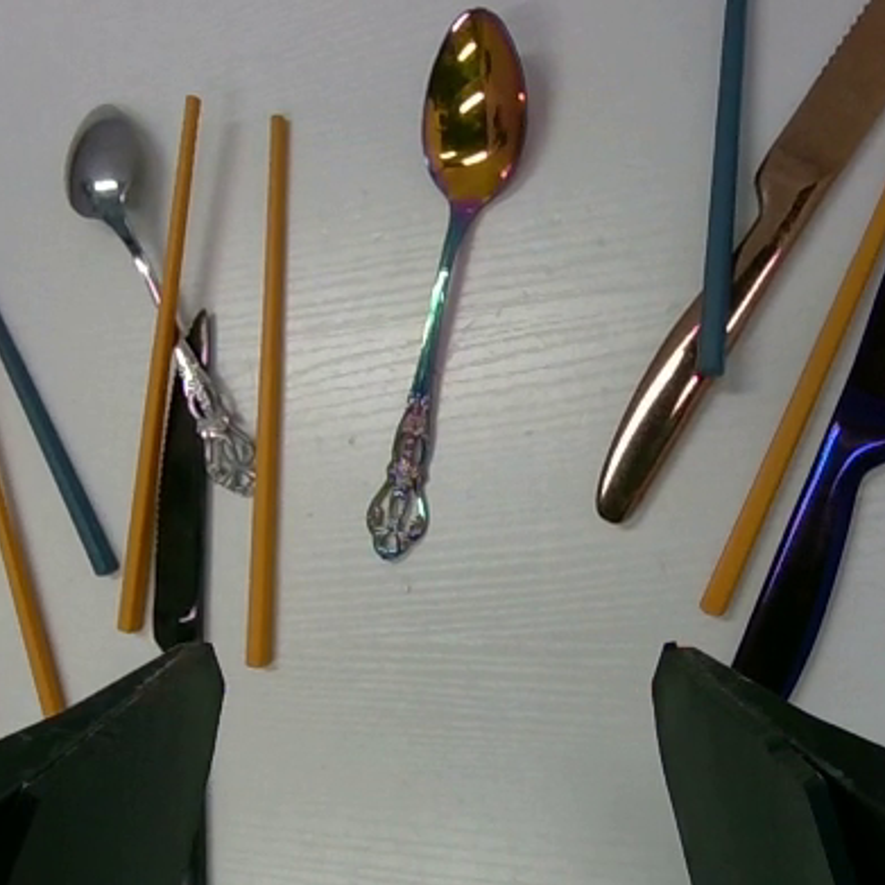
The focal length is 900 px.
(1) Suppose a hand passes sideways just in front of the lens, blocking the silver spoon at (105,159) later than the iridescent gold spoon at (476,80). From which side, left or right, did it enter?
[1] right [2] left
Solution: 1
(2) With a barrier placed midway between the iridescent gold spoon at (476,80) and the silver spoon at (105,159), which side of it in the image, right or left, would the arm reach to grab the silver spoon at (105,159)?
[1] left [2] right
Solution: 1
